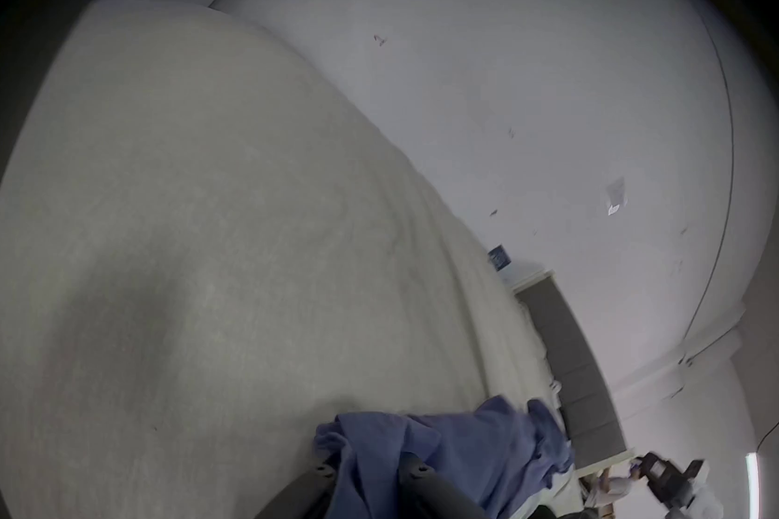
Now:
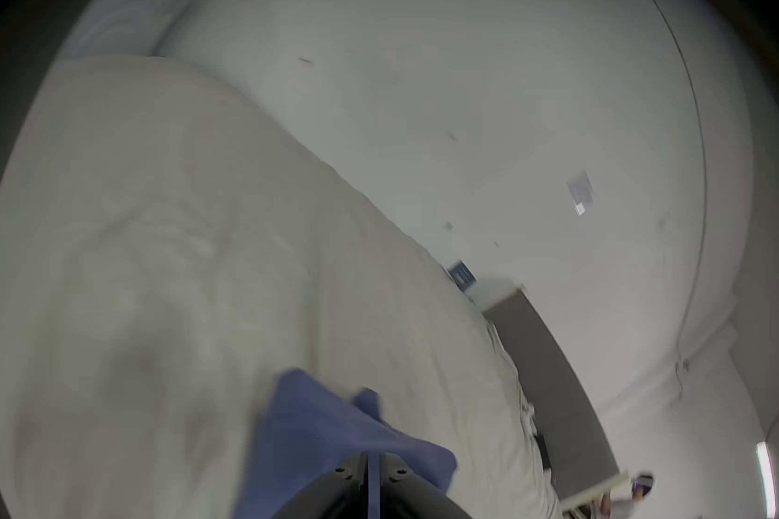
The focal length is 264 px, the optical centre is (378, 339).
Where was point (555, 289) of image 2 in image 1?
[580, 276]
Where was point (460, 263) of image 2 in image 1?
[500, 247]
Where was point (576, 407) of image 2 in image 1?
[594, 390]
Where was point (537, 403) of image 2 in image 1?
[562, 381]
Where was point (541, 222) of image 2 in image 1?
[576, 215]
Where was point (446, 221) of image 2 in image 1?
[492, 206]
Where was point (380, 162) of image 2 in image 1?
[440, 144]
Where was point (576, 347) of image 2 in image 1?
[590, 331]
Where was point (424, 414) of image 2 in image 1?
[515, 391]
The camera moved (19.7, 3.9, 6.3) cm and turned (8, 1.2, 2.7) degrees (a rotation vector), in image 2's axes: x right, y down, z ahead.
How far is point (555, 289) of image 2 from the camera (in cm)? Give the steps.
Match in image 1: (580, 276)
Lens distortion: too large to triangulate
Estimated depth: about 157.7 cm
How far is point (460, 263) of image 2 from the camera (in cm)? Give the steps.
Match in image 1: (500, 247)
Lens distortion: too large to triangulate
Estimated depth: about 138.2 cm
